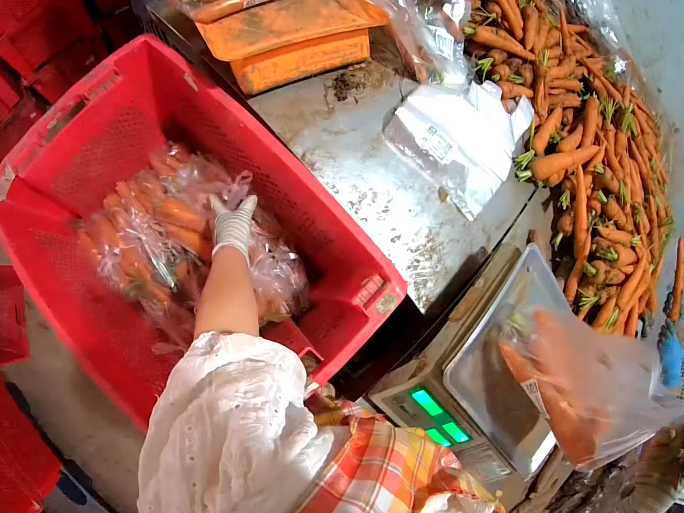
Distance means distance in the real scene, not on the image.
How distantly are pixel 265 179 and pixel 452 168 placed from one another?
31.7cm

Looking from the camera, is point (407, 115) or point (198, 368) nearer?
point (198, 368)

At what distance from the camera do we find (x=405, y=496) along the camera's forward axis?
184mm

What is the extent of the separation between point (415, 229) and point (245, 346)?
330mm

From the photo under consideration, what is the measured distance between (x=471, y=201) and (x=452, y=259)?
0.357 feet

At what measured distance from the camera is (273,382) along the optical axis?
235 millimetres

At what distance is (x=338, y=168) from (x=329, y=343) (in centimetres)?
26.4

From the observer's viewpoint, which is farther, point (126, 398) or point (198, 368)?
point (126, 398)

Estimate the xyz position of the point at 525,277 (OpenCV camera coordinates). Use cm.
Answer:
(27.3, 2.9, 42.0)

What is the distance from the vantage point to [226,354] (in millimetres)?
249

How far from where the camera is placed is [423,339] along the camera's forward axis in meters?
0.492

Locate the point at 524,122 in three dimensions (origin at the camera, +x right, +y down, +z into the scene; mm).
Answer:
(389, -270, 549)

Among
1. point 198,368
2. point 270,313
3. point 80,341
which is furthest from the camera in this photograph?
point 270,313

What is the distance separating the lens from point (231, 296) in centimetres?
36.2

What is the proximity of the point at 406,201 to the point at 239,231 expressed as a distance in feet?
0.870

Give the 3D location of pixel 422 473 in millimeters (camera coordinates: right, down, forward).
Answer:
(78, 186, 227)

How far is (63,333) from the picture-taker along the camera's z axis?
0.312 metres

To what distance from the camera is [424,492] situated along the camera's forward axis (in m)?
0.201

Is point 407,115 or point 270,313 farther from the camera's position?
point 270,313

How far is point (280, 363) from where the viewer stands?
0.301 meters

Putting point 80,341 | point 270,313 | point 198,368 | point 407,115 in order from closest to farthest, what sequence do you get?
point 198,368 < point 80,341 < point 407,115 < point 270,313

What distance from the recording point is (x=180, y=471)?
0.136 meters

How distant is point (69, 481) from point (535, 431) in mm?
1576
